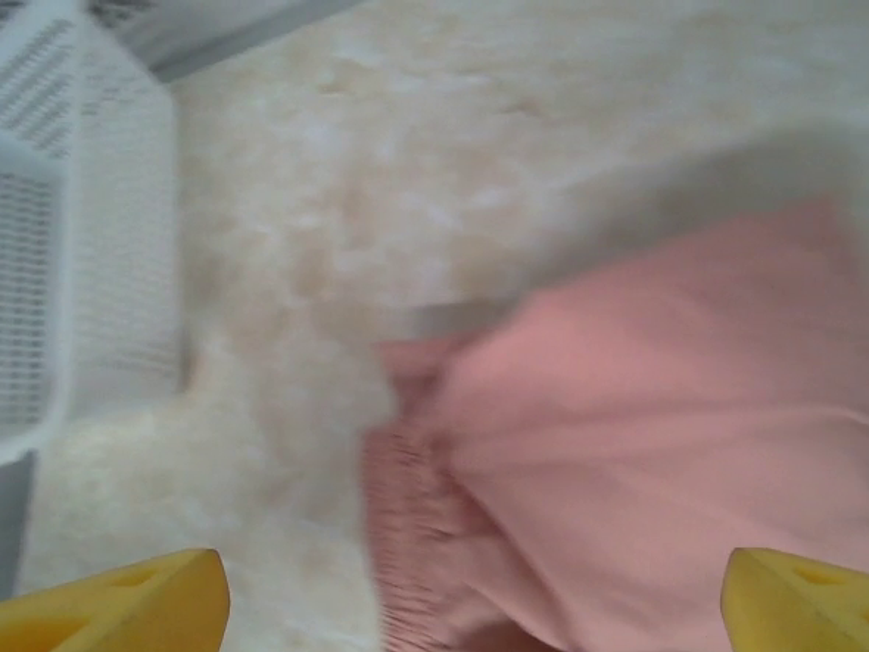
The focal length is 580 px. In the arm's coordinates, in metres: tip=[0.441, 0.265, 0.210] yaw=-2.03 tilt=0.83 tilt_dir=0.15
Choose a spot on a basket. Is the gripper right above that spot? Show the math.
Basket: at (90, 273)
Spot straight below the gripper: (679, 520)
Error right in the picture ≈ -0.347 m
Error up in the picture ≈ 0.149 m
Picture right, in the arm's axes = (cos(yaw), sin(yaw)) = (cos(-2.03), sin(-2.03)) = (-0.443, -0.896)
Picture up, in the arm's axes = (-sin(yaw), cos(yaw)) = (0.896, -0.443)
Move = error right × picture right + error up × picture up = -0.347 × (-0.443, -0.896) + 0.149 × (0.896, -0.443) = (0.287, 0.245) m
Target = tip + move = (0.441, 0.265) + (0.287, 0.245) = (0.728, 0.510) m
Length of the move = √(0.287² + 0.245²) = 0.377 m
Lined up (within 0.02 m)? 0.377 ≥ 0.02, so no
